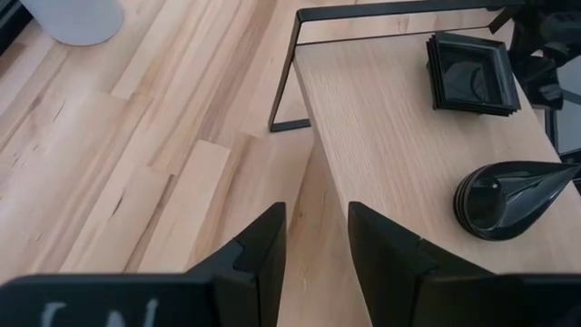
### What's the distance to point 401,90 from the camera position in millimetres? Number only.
240

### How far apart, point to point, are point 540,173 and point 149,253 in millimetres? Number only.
350

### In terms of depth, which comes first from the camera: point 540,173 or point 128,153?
point 540,173

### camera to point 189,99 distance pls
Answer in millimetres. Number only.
368

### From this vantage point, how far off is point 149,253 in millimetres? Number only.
305

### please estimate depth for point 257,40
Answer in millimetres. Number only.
414

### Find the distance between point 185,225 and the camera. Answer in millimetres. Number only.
320

